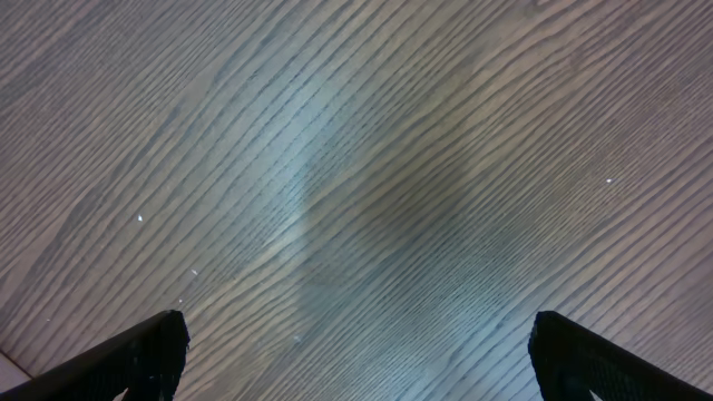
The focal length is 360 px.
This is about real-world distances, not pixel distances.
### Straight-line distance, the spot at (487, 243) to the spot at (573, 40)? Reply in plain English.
Taking depth into account, the spot at (487, 243) and the spot at (573, 40) are 160 mm apart.

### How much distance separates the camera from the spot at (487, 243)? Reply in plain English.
The spot at (487, 243) is at a depth of 277 mm.

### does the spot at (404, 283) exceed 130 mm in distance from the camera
Yep

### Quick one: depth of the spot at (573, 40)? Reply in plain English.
The spot at (573, 40) sits 259 mm from the camera.

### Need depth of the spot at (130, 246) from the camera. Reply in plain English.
From the look of it, the spot at (130, 246) is 277 mm from the camera.

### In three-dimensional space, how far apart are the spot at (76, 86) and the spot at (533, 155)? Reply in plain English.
Straight-line distance, the spot at (76, 86) to the spot at (533, 155): 341 mm.

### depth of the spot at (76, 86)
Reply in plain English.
The spot at (76, 86) appears at a camera distance of 262 mm.

